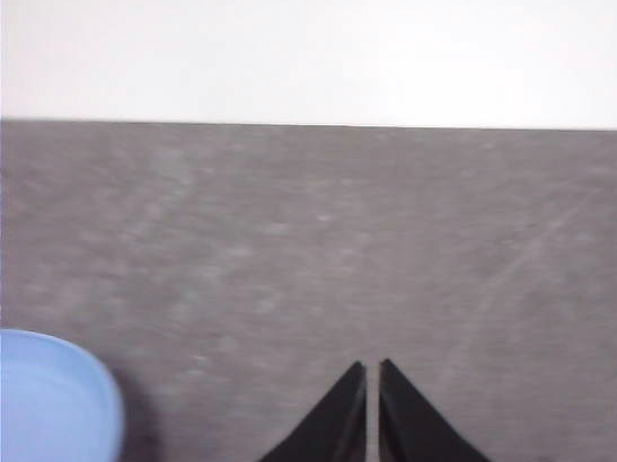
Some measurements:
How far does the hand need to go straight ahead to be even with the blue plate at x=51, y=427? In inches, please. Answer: about 4.3in
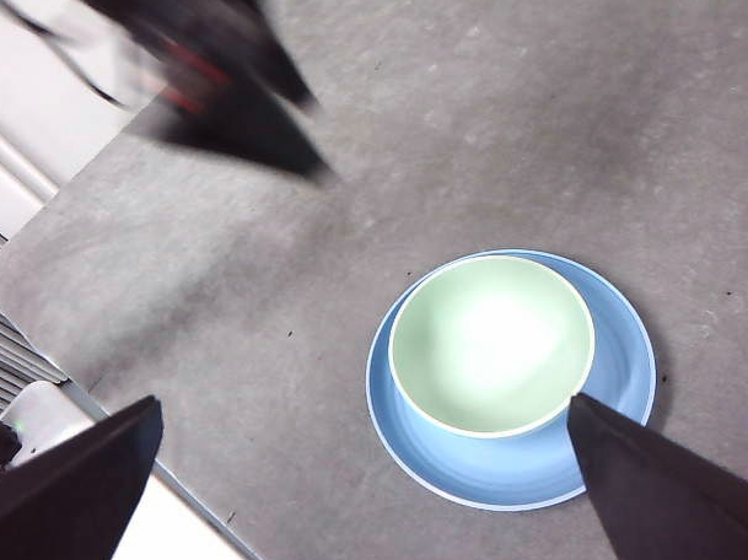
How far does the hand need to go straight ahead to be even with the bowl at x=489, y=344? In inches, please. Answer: about 10.9in
